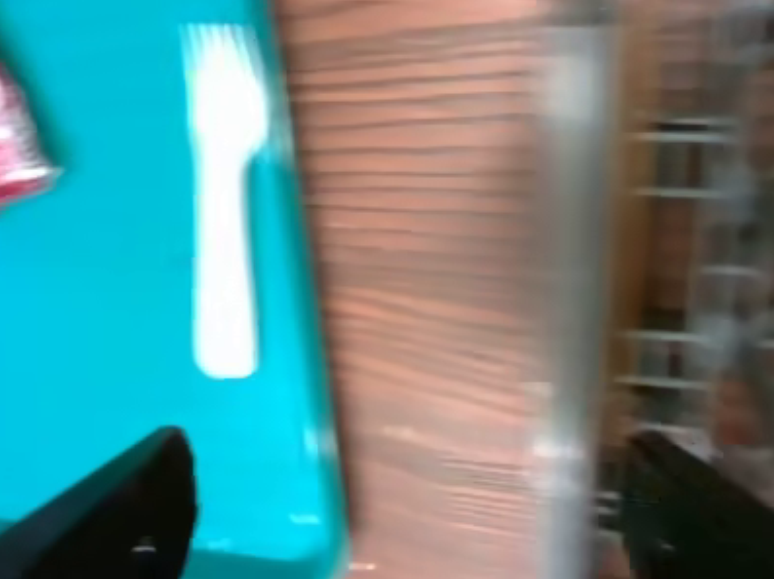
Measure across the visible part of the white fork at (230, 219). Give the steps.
Physical span: about 16.1 cm
Endpoints: (224, 27), (236, 377)
Apparent span = sqrt((236 - 224)^2 + (377 - 27)^2) = 350 px
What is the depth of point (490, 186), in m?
0.25
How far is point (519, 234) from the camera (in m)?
0.25
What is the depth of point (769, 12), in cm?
19.9
